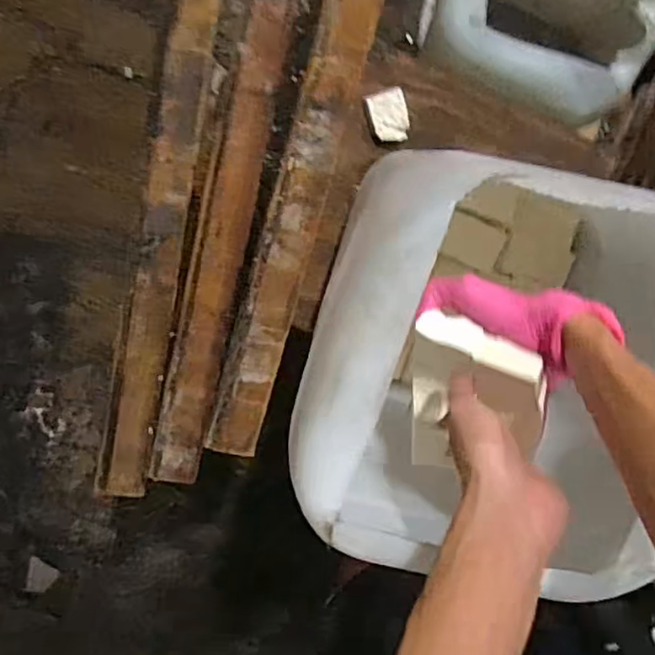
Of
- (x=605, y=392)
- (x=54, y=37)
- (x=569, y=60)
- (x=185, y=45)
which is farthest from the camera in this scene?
(x=54, y=37)

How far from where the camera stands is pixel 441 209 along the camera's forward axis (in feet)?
1.21

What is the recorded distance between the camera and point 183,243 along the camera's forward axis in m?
0.66

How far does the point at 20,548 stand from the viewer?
1367 mm

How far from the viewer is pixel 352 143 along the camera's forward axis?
0.77 m

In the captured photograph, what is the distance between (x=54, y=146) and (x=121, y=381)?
2.468 ft

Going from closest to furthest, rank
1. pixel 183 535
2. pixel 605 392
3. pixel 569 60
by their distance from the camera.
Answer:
pixel 605 392
pixel 569 60
pixel 183 535

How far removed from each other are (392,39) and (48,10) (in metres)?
0.65

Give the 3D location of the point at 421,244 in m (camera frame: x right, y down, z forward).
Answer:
(0.056, -0.049, 0.374)

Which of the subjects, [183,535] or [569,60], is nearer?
[569,60]

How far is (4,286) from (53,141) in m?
0.31

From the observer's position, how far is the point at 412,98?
75.6 cm

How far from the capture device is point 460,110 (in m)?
0.76

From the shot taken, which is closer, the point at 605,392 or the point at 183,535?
the point at 605,392

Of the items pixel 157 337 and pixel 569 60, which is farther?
pixel 569 60

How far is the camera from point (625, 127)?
1.00 metres

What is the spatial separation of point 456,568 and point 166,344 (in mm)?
420

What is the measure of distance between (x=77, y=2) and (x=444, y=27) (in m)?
0.79

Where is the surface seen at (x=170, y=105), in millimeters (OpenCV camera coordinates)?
(-155, -220, 622)

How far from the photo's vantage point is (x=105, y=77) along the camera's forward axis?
1225 millimetres

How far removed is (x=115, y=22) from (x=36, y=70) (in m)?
0.17

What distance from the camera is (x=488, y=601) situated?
13.28 inches

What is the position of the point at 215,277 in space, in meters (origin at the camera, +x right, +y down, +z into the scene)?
(-0.115, -0.052, 0.660)
